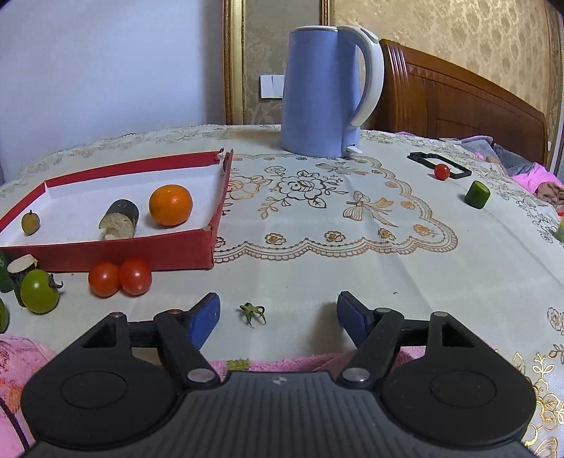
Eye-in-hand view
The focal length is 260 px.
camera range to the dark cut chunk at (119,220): 200 mm
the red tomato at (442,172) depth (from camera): 355 mm
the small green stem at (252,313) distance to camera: 159 mm
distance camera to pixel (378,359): 61 mm
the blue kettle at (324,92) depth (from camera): 366 mm
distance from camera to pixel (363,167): 384 mm
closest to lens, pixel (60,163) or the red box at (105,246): the red box at (105,246)
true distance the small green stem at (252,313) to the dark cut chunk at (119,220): 143 mm
